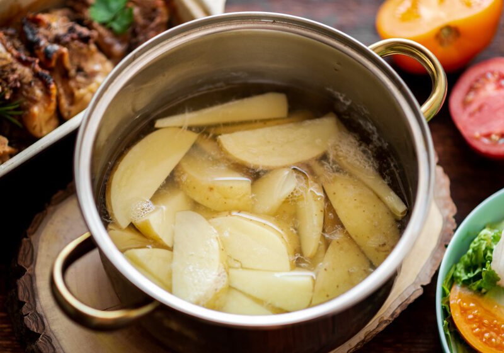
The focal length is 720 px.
Looking through the camera, the potato slice seen at (232, 112) is about 44.9 cm away.
Comparing the point at (204, 245) and the point at (42, 115), the more distant object is the point at (42, 115).
The distance from the camera to the roasted chicken piece seen at (66, 58) minus the distance to the point at (167, 282) comes out to 10.3 cm.
Seen from the camera, the point at (474, 189) lies at a depth of 51.0 cm.
Straight-line distance, the roasted chicken piece seen at (66, 58) to the potato slice seen at (232, 112): 12.4 cm.
In the real scene, the point at (474, 189) and the point at (42, 115) are separated by 30.2 cm, point to point.
The point at (204, 245) and the point at (167, 282) are 2.8 cm apart.
